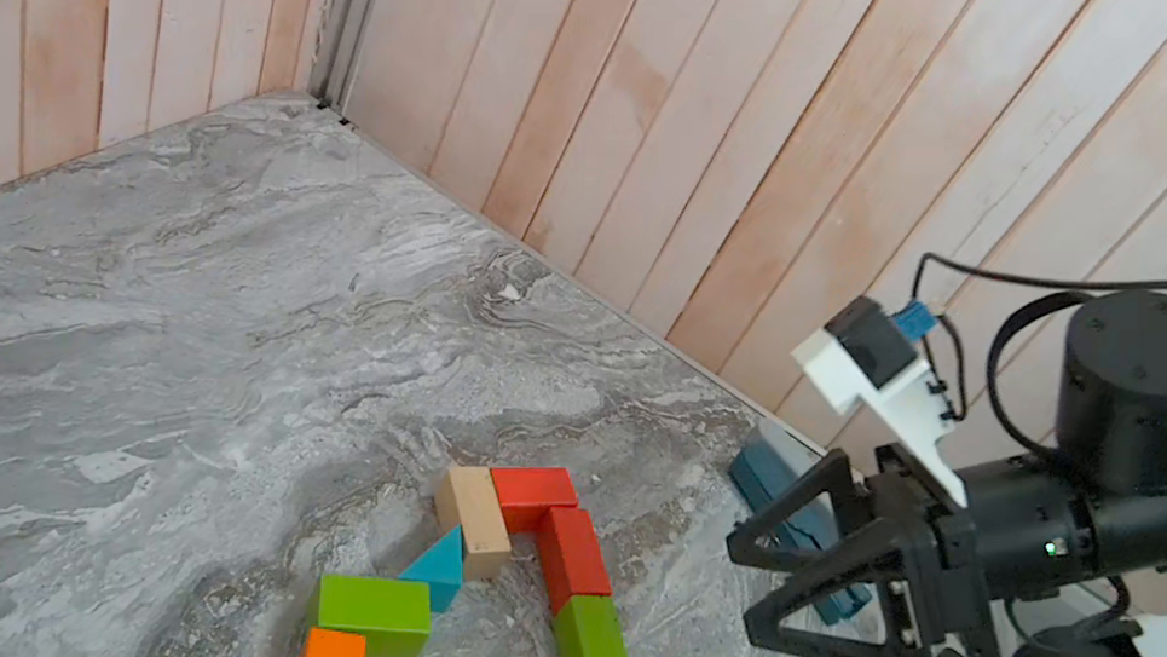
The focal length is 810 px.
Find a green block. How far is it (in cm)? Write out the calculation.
Location: (382, 612)
Edges: (316, 613), (430, 622)
Size in the image = √((430 - 316)² + (622 - 613)²) = 114 px
Physical size ≈ 5.9 cm
Distance = focal length × physical size / size in the image = 810 × 5.9 / 114 = 41.9 cm
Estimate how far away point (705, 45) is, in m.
0.75
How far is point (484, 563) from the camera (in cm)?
49.4
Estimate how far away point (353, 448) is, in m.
0.54
